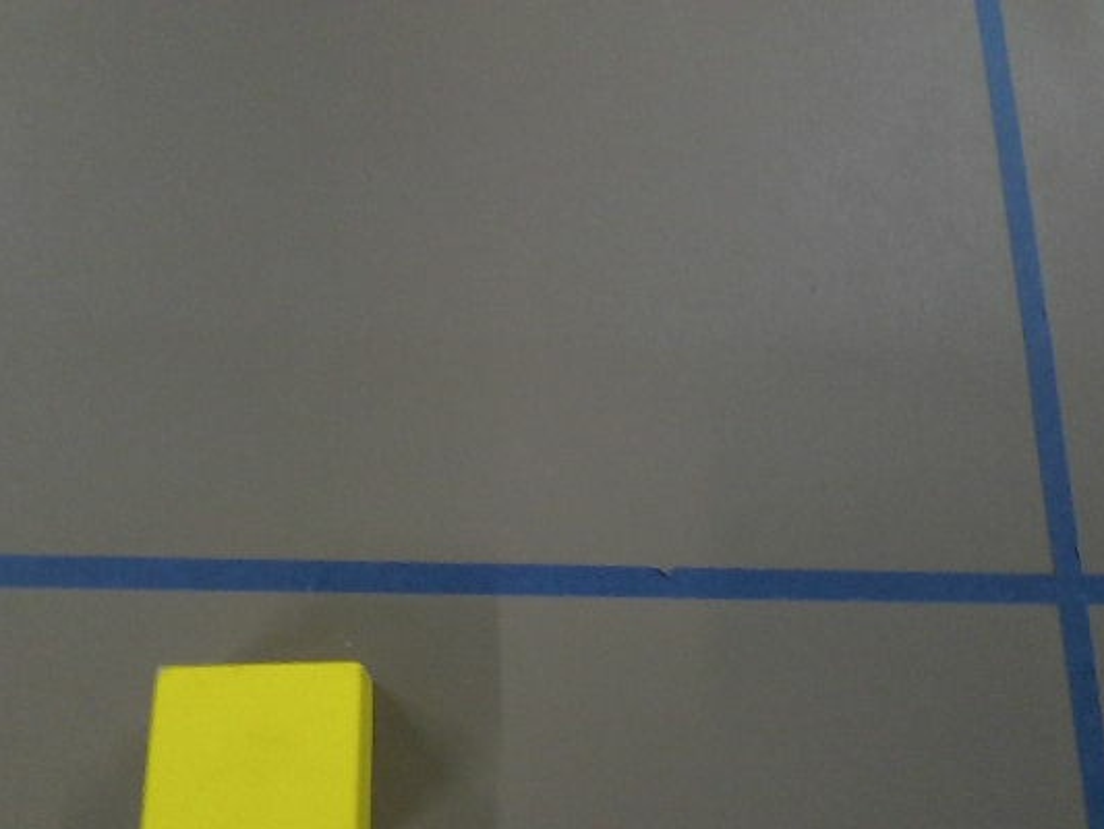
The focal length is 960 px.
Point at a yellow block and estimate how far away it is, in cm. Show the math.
Pixel: (257, 786)
Endpoints: (148, 773), (369, 773)
Size in the image = 369 − 148 = 221 px
Real size ≈ 5.2 cm
Depth = focal length × real size ÷ size in the image = 960 × 5.2 ÷ 221 = 22.6 cm
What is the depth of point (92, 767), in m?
0.273
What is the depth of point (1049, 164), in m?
0.353
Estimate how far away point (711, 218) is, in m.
0.335
